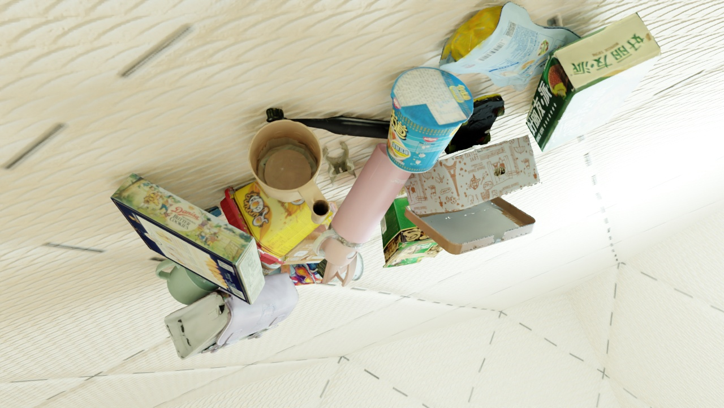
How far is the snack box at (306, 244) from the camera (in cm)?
88.9
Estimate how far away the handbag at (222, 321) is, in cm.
92.1
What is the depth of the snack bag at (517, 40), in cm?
63.1
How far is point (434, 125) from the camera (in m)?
0.601
